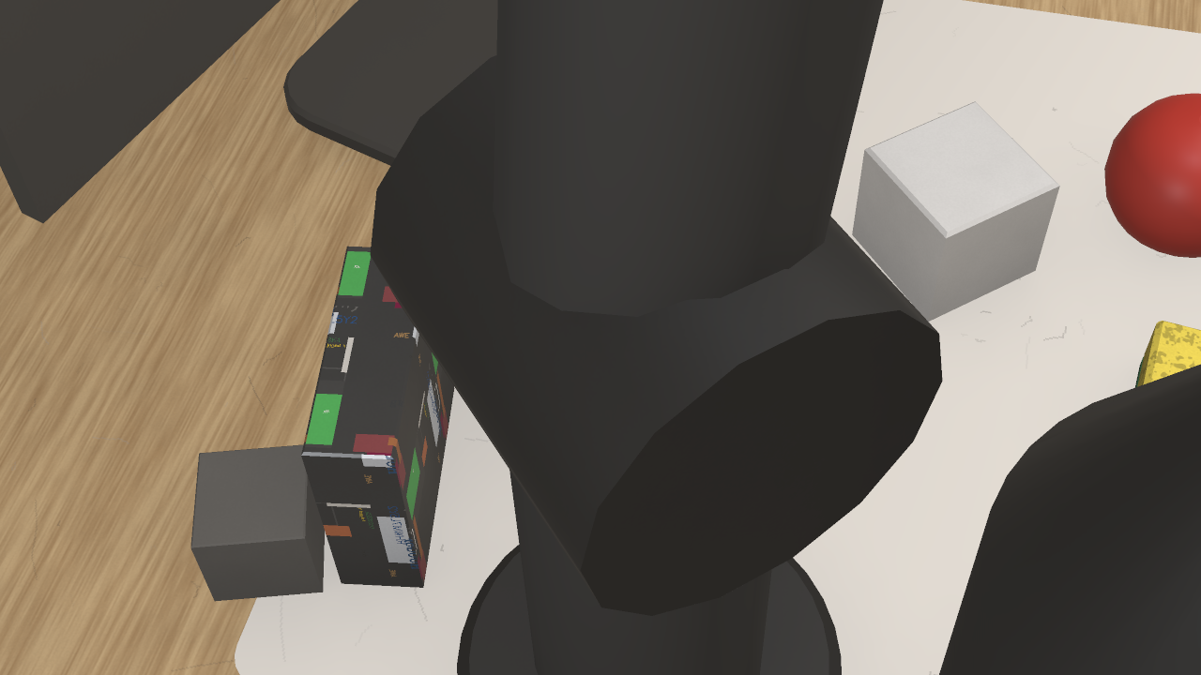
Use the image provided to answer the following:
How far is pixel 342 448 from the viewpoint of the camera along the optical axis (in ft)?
1.540

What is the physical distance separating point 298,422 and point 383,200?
0.801 feet

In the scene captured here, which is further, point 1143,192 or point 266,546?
point 1143,192

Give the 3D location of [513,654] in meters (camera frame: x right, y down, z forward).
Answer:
(-0.025, 0.093, 0.474)

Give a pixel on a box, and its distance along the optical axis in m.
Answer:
[376, 433], 0.472 m

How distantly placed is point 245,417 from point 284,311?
0.049 metres

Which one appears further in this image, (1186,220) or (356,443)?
(1186,220)

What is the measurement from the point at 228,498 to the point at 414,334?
81 mm

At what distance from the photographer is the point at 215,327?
600 mm

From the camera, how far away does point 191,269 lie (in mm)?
618

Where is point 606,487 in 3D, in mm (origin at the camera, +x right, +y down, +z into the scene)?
(1, 27, 294)

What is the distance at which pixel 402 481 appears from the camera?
1.586ft

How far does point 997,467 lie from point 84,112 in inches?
12.44

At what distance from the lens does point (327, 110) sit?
25.67 inches

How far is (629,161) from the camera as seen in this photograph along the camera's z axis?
271mm

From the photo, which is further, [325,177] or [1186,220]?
[325,177]

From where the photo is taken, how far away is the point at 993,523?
268mm

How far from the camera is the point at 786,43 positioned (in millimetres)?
253
